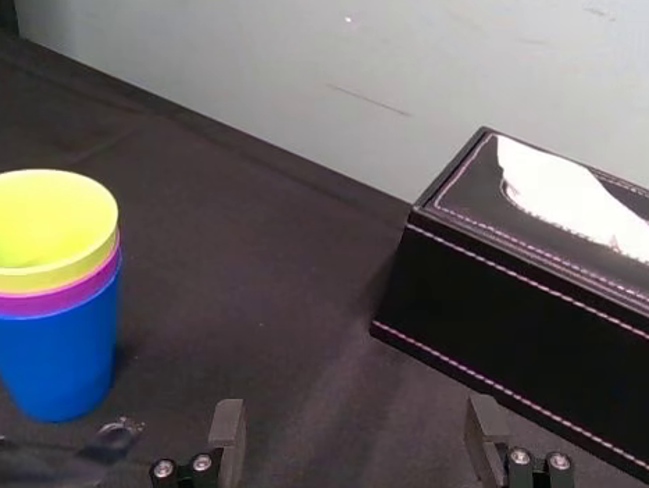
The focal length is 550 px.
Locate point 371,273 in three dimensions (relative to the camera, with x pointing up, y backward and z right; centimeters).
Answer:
(-2.0, -37.5, 3.2)

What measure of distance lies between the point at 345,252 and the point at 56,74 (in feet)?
1.132

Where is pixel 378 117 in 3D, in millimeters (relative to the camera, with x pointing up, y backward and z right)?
(165, -711, 70)

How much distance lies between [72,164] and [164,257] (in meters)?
0.128

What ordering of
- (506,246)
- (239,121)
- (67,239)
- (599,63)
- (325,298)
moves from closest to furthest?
(67,239) → (506,246) → (325,298) → (599,63) → (239,121)

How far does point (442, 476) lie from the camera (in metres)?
0.269

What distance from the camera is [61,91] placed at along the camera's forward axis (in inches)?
19.54

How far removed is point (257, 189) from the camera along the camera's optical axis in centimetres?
42.7

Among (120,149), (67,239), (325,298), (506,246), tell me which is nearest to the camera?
(67,239)

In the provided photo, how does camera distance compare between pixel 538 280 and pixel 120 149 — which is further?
pixel 120 149

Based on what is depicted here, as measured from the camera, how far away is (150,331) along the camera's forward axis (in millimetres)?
304

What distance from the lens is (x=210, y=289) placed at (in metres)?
0.337

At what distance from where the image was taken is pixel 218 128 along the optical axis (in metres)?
0.489

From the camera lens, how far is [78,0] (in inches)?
34.22

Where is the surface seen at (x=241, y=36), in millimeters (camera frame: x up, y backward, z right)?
(288, -755, -116)

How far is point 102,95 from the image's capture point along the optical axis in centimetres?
50.2

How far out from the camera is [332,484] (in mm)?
256

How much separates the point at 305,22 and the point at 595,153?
38.4 centimetres

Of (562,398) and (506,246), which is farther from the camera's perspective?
(562,398)

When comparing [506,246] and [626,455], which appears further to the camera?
[626,455]

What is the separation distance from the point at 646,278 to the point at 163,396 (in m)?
0.243

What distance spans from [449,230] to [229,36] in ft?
1.983

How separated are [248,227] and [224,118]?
49.5 cm
